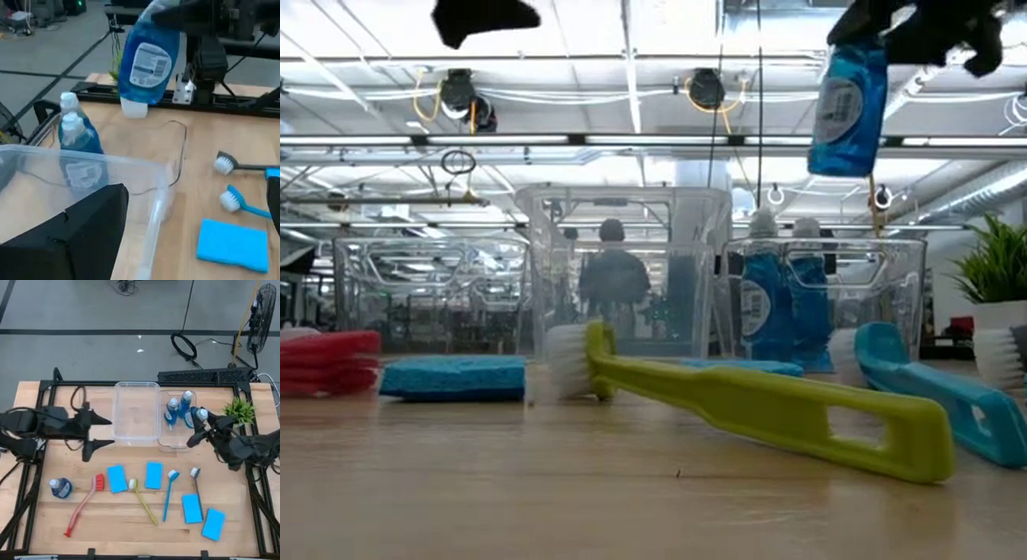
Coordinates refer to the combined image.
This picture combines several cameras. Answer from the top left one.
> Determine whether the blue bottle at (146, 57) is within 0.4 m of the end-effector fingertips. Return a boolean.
true
